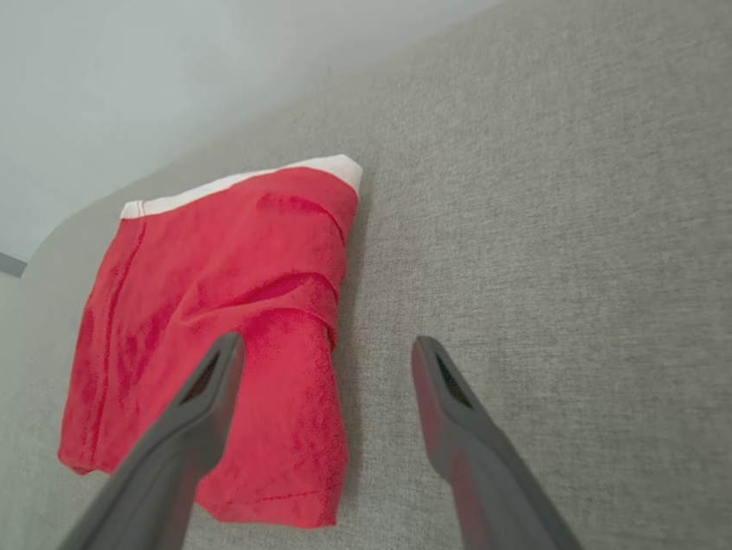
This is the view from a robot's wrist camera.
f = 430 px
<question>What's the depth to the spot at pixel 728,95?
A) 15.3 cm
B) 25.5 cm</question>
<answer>A</answer>
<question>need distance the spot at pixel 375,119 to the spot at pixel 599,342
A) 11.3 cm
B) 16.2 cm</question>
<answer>B</answer>
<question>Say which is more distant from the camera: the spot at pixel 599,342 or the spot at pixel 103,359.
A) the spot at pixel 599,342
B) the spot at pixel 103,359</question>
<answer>B</answer>
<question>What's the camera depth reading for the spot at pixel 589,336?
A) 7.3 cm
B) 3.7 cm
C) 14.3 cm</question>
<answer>C</answer>
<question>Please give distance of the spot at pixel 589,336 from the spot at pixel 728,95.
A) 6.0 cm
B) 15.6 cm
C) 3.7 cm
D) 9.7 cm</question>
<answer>D</answer>
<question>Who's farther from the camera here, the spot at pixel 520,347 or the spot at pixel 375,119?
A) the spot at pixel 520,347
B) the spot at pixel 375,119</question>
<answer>B</answer>
